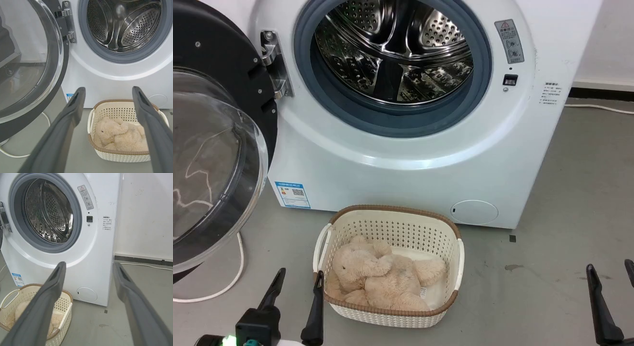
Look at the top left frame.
Q1. Could you figure out which of the surface at x=127, y=124 and the surface at x=21, y=90 is farther away?
A1. The surface at x=127, y=124.

Q2. Could you figure out which of the surface at x=106, y=162 and the surface at x=165, y=49 is farther away?
A2. The surface at x=106, y=162.

Q3. Could you figure out which of the surface at x=84, y=7 and the surface at x=49, y=114 is farther away?
A3. The surface at x=49, y=114.

Q4. what depth is the surface at x=81, y=154 at
A4. 53.5 centimeters.

Q5. Any idea how far the surface at x=165, y=49 is from the surface at x=127, y=124?
A5. 34.2 centimeters.

